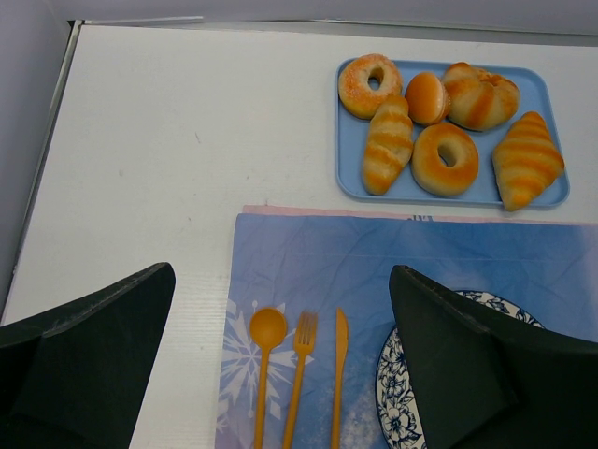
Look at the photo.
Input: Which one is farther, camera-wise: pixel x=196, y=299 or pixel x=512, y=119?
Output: Pixel x=512, y=119
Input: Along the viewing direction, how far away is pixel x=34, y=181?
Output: 0.468 m
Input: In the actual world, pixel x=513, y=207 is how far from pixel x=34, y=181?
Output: 0.607 m
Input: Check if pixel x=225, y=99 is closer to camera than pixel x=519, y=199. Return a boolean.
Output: False
